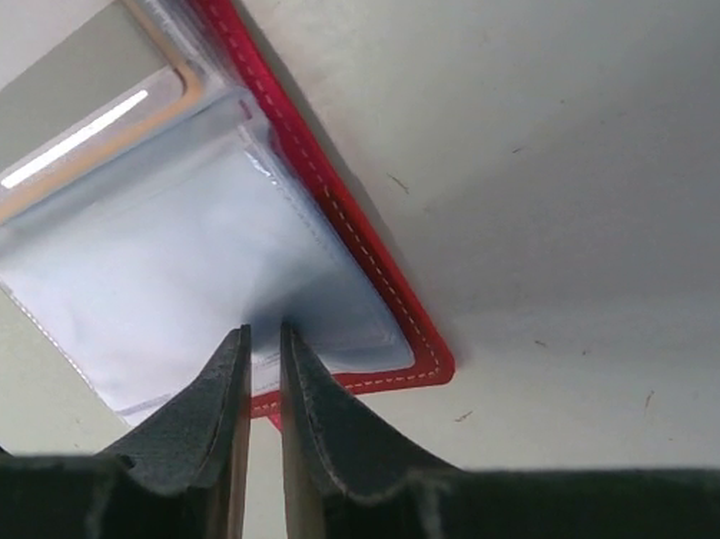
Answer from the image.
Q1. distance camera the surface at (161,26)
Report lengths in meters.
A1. Around 0.098 meters

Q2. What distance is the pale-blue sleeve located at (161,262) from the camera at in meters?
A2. Around 0.135 meters

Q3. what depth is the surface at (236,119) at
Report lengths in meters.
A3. Around 0.109 meters

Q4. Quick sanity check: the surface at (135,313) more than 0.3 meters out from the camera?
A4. No

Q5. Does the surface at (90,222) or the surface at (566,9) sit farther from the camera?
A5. The surface at (90,222)

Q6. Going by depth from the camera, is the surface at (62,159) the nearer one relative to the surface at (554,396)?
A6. Yes

